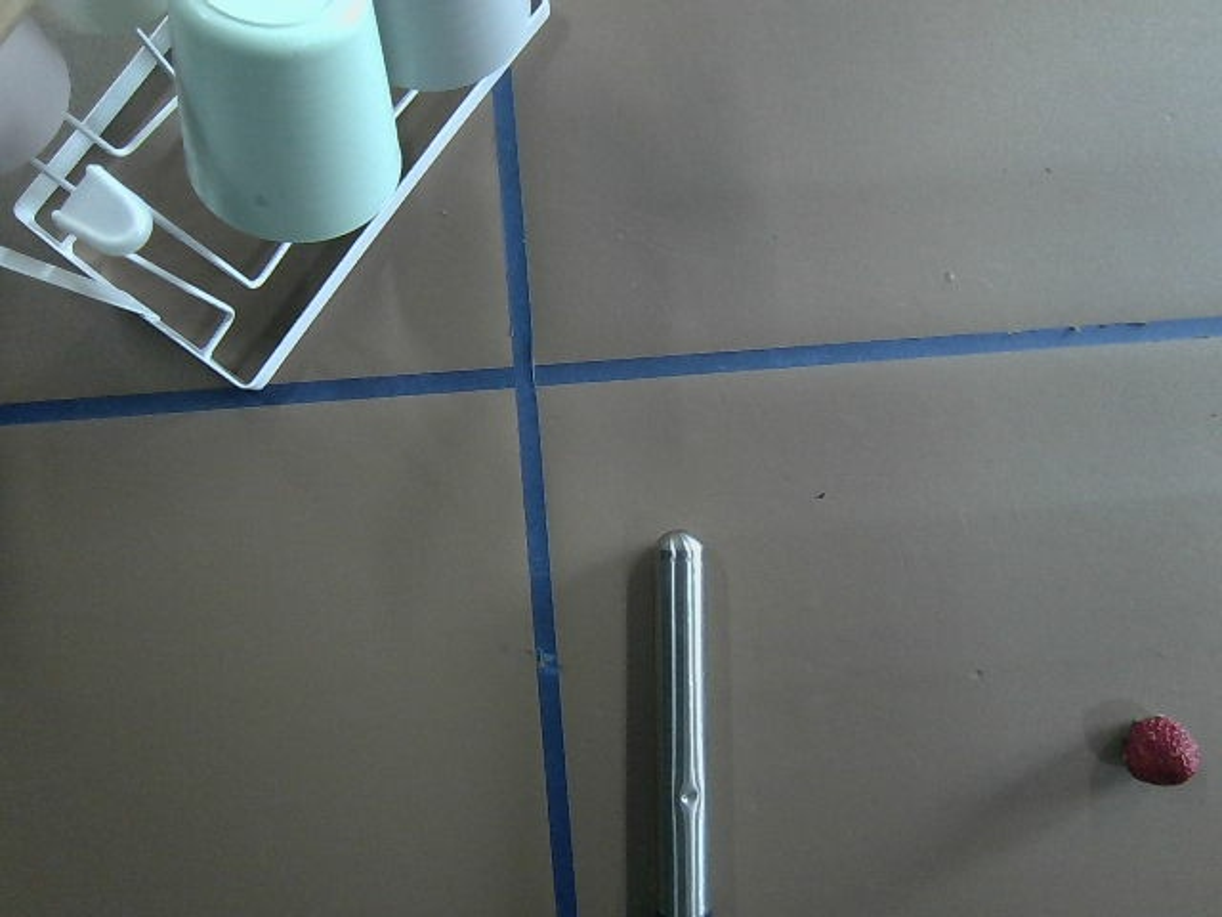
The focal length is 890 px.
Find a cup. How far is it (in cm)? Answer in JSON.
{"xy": [291, 142], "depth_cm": 28.4}
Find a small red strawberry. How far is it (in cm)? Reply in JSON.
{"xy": [1159, 749], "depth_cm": 40.7}
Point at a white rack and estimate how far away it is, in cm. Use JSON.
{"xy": [90, 277], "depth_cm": 36.4}
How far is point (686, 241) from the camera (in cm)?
41.7
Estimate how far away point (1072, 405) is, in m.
0.43
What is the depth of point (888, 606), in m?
0.42
